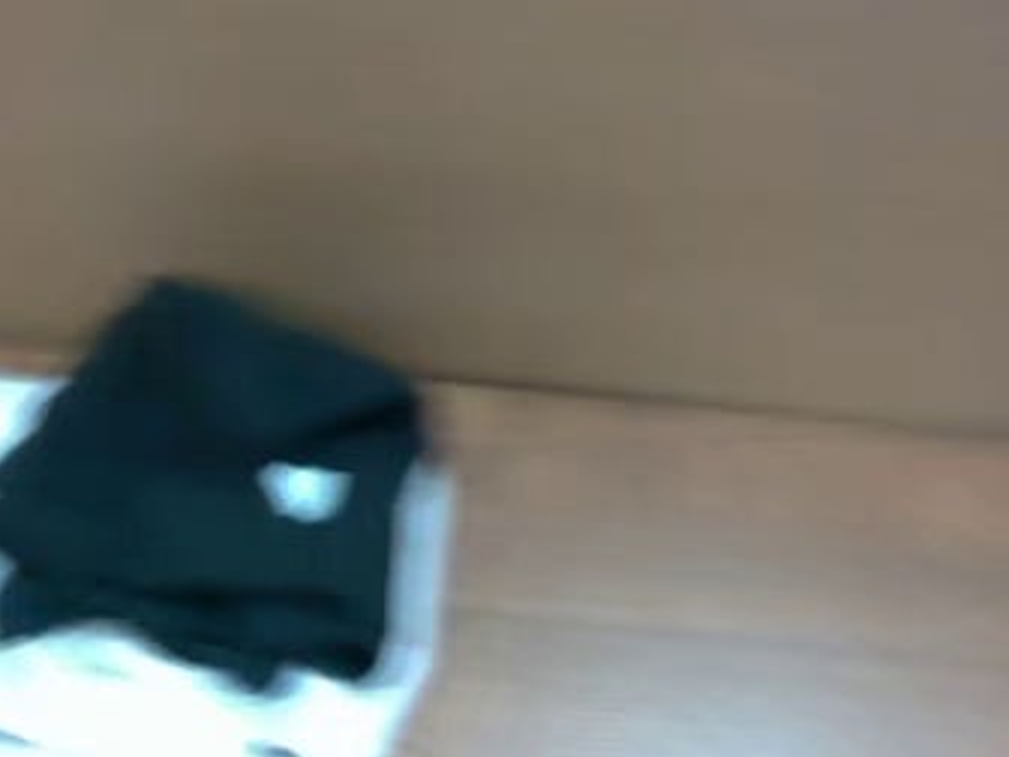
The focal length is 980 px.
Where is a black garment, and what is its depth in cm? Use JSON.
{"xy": [136, 524], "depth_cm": 45.0}
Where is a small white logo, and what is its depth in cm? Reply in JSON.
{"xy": [301, 488], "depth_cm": 48.0}
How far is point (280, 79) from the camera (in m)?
0.464
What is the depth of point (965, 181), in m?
0.460
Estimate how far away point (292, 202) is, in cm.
54.2
